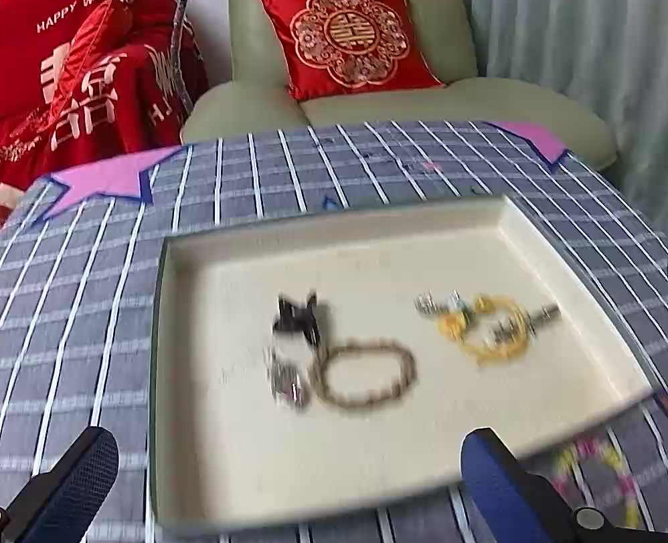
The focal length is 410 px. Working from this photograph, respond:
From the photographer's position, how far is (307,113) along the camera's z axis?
2.811ft

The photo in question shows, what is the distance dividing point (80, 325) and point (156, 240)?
97 mm

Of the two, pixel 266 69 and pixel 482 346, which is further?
pixel 266 69

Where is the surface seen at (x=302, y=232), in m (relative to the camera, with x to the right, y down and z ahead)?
(-0.021, -0.026, 0.280)

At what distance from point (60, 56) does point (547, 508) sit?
1.594 metres

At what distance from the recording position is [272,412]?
0.635ft

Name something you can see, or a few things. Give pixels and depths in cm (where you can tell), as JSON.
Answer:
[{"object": "shallow cream-lined rectangular tray", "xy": [203, 388], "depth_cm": 20.3}, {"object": "pale green armchair", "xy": [418, 108], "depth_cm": 85.3}, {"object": "brownish beaded bracelet", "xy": [363, 375]}, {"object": "small black clip", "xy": [296, 313], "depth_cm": 23.4}, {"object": "red embroidered cushion", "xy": [348, 33], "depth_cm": 93.9}]

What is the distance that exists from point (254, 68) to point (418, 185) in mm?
888

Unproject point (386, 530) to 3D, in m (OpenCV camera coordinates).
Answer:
(0.025, 0.110, 0.152)

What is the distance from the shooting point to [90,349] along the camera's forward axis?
8.82 inches

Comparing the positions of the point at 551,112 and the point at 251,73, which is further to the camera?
the point at 251,73

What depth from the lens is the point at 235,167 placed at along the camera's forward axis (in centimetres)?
40.4

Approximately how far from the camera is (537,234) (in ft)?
1.004

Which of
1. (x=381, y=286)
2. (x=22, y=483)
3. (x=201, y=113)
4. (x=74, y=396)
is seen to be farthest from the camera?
(x=201, y=113)

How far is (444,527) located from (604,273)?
0.244 metres

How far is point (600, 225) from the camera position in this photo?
0.340 meters

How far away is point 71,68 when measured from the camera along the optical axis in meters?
0.794

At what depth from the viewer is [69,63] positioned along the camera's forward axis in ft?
2.604
